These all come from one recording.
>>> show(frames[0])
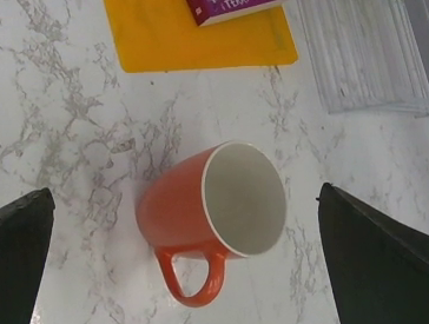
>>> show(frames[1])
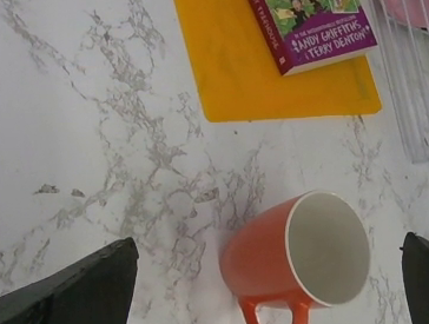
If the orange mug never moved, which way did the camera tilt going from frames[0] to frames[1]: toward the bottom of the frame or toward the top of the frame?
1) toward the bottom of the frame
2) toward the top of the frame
2) toward the top of the frame
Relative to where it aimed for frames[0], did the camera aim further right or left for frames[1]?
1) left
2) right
1) left
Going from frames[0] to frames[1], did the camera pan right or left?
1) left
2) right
1) left
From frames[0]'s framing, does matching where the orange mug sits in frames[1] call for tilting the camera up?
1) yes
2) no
1) yes
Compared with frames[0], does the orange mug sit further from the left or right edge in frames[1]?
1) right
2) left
2) left
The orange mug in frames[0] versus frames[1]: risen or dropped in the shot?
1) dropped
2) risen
2) risen
